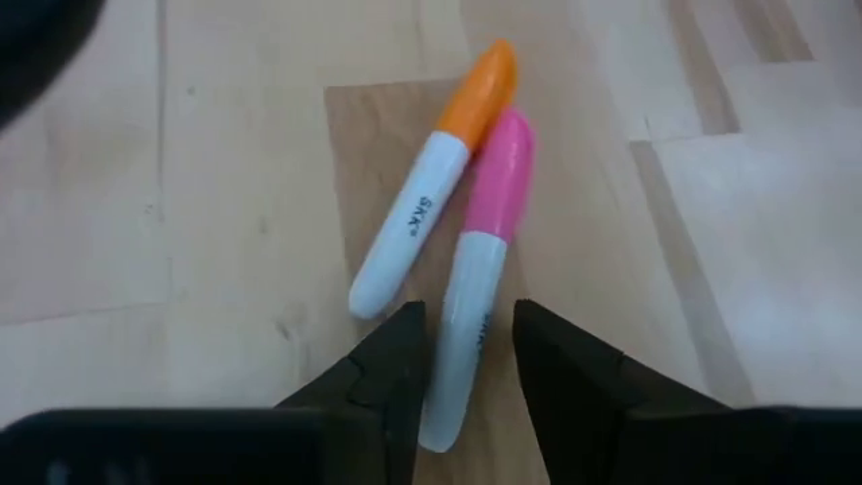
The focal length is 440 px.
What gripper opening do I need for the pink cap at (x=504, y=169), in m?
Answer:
I'd estimate 0.014 metres.
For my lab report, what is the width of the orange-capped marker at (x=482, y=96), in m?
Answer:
Just about 0.011 metres.
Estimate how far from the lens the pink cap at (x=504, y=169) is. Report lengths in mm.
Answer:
Roughly 111 millimetres.
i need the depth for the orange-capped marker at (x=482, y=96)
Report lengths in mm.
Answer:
It's about 119 millimetres away.
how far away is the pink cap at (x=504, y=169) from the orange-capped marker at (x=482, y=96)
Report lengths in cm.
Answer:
The distance is about 2.3 centimetres.
